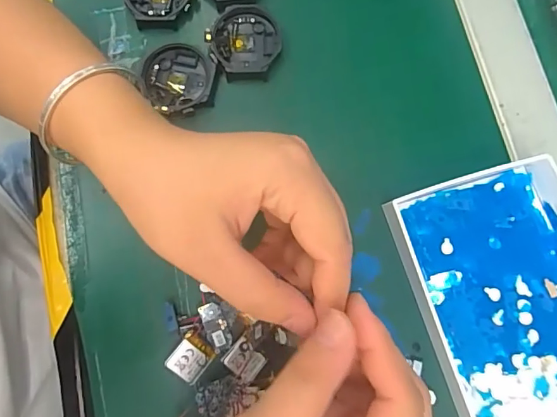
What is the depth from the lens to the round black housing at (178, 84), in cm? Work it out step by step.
Opposite edges: (140, 79), (216, 79)
Real span across the view ≈ 5.2 cm
Apparent span = 216 − 140 = 76 px
Focal length ≈ 440 px
Distance = focal length × real span / apparent span = 440 × 5.2 / 76 = 30.1 cm
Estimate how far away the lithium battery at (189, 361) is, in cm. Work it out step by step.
Opposite edges: (204, 338), (176, 376)
Real span across the view ≈ 2.7 cm
Apparent span = √((204 − 176)² + (376 − 338)²) = 47 px
Distance = focal length × real span / apparent span = 440 × 2.7 / 47 = 25.3 cm
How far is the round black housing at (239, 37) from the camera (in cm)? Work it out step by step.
Opposite edges: (205, 41), (281, 41)
Real span across the view ≈ 5.3 cm
Apparent span = 281 − 205 = 76 px
Distance = focal length × real span / apparent span = 440 × 5.3 / 76 = 30.7 cm
